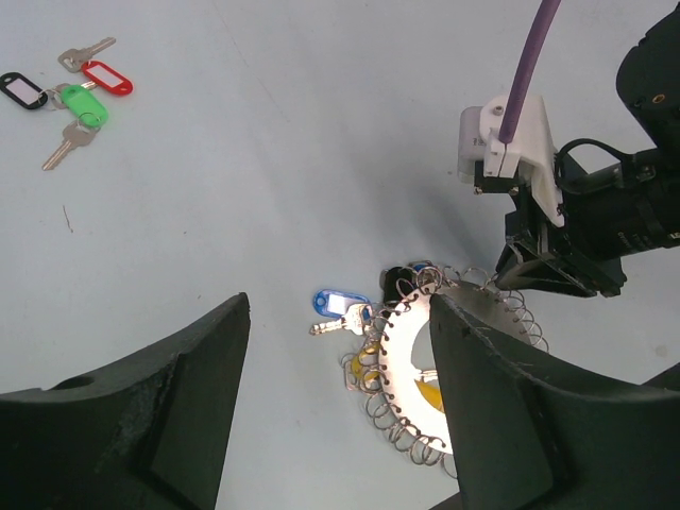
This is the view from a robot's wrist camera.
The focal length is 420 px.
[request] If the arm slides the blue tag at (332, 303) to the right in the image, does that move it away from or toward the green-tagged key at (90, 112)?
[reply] away from
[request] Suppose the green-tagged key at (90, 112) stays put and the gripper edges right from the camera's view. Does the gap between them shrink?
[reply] no
